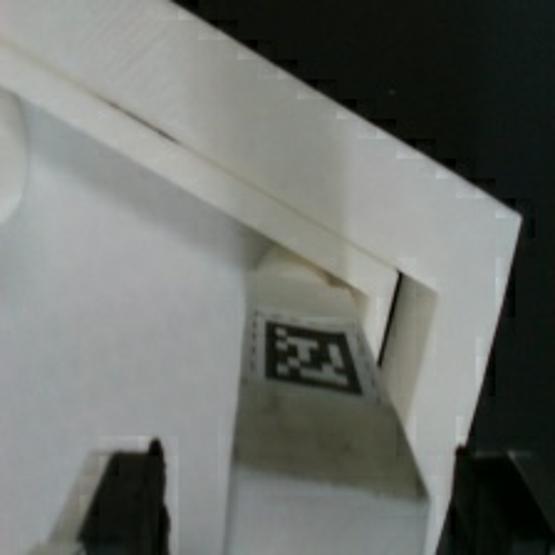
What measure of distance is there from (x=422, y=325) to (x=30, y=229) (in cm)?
13.9

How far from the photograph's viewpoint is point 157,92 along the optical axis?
0.112m

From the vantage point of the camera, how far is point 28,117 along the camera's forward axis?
0.137m

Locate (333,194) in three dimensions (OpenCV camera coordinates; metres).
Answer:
(0.016, -0.013, 0.117)

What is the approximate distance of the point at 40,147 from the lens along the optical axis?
0.138 m

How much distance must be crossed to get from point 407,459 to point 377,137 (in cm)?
6.6

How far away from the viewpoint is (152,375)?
151 millimetres

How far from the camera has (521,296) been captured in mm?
153

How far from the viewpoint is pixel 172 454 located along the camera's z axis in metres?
0.156

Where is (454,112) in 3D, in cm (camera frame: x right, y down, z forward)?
(6.3, -3.3, 14.2)

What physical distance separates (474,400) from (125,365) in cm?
12.5

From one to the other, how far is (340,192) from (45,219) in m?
0.106

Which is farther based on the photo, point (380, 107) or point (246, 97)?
point (380, 107)

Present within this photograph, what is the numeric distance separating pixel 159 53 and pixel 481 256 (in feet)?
0.334

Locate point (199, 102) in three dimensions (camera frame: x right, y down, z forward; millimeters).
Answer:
(-24, -27, 112)

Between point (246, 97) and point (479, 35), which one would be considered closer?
point (246, 97)

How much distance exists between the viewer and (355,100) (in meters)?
0.141

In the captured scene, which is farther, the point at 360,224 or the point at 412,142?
the point at 412,142

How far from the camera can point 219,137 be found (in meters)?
0.114

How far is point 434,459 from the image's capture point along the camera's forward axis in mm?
131

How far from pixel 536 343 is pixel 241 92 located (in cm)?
12.9
